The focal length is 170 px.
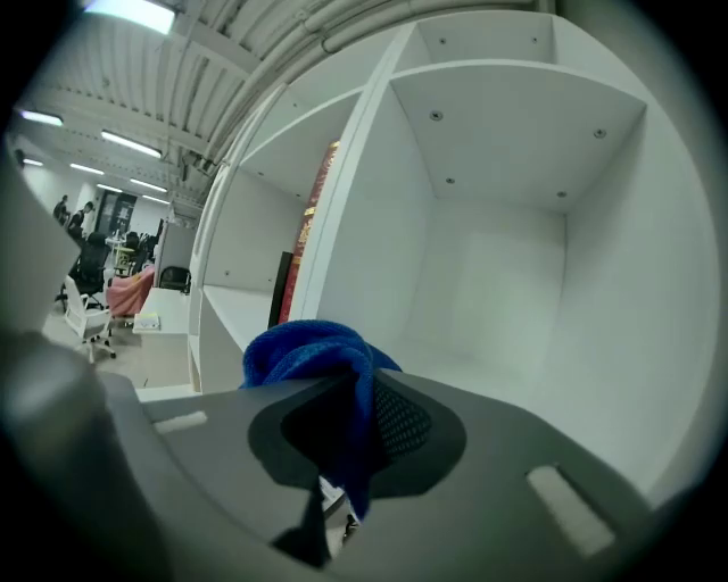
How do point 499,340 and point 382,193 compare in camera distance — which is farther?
point 499,340

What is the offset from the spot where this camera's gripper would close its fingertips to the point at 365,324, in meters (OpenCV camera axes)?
(0.010, -0.011, 0.075)

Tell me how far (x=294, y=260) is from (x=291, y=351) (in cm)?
12.5

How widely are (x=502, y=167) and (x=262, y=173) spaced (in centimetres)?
51.8

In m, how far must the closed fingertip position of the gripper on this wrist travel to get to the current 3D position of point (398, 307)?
0.16

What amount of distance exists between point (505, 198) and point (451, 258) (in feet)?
0.49

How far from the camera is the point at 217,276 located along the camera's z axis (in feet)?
1.20

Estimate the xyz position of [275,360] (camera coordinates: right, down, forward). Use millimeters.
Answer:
(-53, 46, 94)

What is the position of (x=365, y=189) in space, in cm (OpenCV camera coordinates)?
(0.2, -8.0, 13.1)

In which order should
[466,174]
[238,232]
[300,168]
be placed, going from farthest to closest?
[238,232] > [300,168] > [466,174]

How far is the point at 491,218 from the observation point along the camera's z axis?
257mm

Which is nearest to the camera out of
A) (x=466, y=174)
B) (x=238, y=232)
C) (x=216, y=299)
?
(x=466, y=174)

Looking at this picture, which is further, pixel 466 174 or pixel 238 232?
pixel 238 232

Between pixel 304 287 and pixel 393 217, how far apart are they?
0.12 meters

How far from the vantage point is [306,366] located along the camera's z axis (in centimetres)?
8.8

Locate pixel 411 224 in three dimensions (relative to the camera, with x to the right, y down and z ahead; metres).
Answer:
(0.067, -0.085, 0.226)

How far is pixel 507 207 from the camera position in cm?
24.1

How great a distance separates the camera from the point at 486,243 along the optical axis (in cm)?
26.2

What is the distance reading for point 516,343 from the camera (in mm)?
222

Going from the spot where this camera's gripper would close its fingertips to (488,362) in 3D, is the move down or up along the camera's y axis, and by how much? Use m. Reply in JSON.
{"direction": "down", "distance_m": 0.078}

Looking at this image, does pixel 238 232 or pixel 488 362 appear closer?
pixel 488 362

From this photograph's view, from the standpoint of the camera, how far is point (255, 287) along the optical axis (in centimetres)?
46.0

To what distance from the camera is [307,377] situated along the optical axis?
8.8cm

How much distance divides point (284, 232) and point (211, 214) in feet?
0.72

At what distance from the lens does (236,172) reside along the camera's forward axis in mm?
333

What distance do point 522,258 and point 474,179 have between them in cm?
15.6

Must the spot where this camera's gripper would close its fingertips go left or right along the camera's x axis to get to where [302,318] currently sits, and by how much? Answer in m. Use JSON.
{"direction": "left", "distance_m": 0.038}
